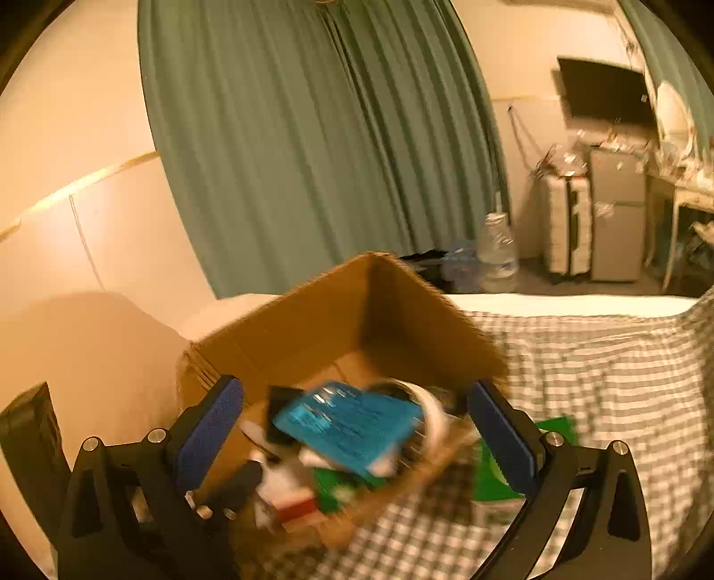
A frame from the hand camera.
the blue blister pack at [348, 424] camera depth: 6.6 in
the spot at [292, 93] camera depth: 42.6 in
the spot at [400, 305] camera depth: 13.9 in
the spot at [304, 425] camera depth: 6.8 in
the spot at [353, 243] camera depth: 62.4 in
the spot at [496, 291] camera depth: 56.5 in
